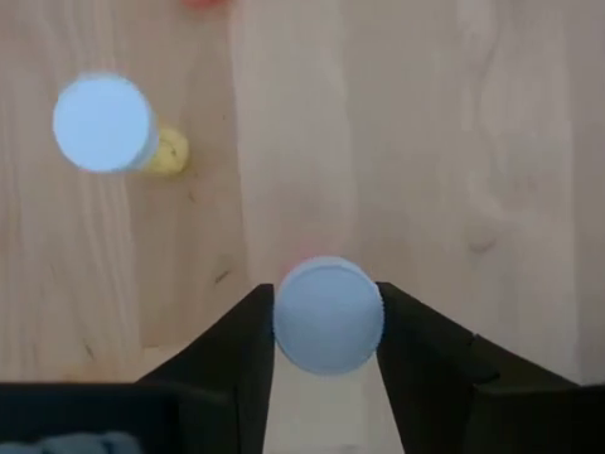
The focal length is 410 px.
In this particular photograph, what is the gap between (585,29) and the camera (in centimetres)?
17.5

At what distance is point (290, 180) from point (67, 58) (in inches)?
4.12

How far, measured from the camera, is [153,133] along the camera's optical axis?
112mm

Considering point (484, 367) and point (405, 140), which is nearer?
point (484, 367)

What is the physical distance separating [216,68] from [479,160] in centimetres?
11.6

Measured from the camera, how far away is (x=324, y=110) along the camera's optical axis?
0.558 feet

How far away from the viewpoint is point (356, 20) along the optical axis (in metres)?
0.169

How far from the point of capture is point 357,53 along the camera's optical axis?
0.557ft

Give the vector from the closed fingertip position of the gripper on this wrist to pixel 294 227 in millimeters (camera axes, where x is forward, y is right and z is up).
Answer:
(62, -9, 19)

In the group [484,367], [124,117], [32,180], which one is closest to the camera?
[484,367]

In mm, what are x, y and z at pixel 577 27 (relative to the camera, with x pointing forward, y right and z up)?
(175, 114, 83)

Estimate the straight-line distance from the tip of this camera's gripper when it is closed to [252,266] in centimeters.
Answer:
6.7

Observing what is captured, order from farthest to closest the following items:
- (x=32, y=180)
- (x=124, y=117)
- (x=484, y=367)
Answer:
(x=32, y=180)
(x=124, y=117)
(x=484, y=367)

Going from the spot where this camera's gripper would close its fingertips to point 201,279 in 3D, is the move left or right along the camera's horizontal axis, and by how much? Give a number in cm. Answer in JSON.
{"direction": "left", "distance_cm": 4.8}

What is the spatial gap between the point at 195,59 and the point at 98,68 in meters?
0.040

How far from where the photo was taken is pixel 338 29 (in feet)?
0.554

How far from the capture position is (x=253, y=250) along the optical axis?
17.1 centimetres

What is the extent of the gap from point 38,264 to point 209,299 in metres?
0.074

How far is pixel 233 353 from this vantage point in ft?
0.219

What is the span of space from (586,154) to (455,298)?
0.270ft

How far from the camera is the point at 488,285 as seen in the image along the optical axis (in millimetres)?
178

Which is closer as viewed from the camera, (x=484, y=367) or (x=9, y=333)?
(x=484, y=367)

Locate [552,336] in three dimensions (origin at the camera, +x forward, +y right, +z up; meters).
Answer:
(0.181, 0.108, -0.047)

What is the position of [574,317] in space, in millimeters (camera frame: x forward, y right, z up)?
(181, 117, -39)

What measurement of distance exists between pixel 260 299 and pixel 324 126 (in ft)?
0.323

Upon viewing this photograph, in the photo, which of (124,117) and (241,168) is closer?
(124,117)

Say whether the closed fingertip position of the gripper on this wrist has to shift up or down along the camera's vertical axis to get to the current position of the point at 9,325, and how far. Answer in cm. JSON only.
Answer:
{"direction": "down", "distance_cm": 2.3}
